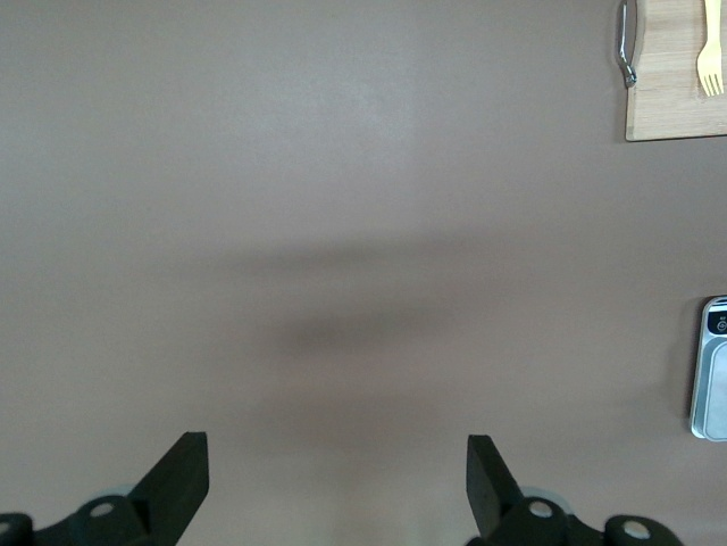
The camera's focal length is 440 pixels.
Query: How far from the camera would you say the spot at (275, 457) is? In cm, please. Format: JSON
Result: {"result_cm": 60.7}
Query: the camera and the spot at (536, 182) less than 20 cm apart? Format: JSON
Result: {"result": false}
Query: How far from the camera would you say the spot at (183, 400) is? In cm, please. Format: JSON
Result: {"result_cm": 58.0}
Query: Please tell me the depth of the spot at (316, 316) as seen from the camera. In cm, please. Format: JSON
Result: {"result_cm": 55.8}
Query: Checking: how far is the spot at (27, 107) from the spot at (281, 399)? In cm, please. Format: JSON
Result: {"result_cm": 45.0}
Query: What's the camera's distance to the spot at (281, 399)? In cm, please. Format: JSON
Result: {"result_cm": 58.5}
